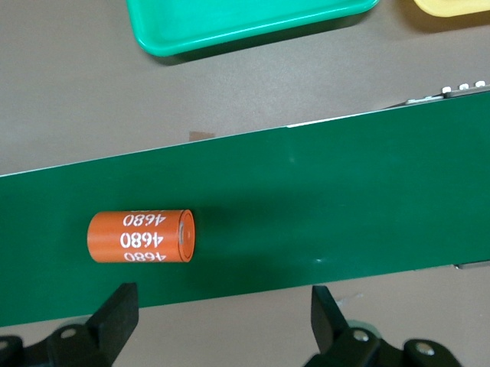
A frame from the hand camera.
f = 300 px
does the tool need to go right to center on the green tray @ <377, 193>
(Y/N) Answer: Y
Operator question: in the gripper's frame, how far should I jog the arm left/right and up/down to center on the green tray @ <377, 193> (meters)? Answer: 0.128 m right; 0.040 m up.
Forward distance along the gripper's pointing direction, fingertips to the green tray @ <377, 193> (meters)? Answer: 0.105 m forward.
